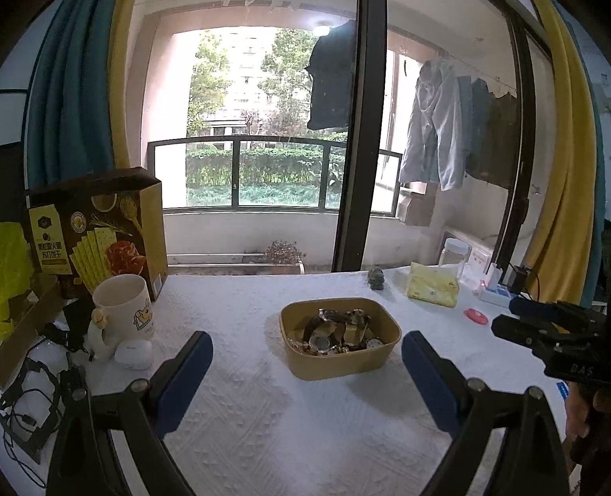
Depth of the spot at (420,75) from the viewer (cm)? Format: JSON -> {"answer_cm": 119.7}
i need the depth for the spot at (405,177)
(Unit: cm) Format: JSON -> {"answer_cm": 159.0}
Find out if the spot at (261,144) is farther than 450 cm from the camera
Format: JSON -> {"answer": false}
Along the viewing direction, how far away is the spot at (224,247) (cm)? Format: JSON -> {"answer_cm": 200.9}
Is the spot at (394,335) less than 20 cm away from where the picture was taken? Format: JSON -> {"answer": false}
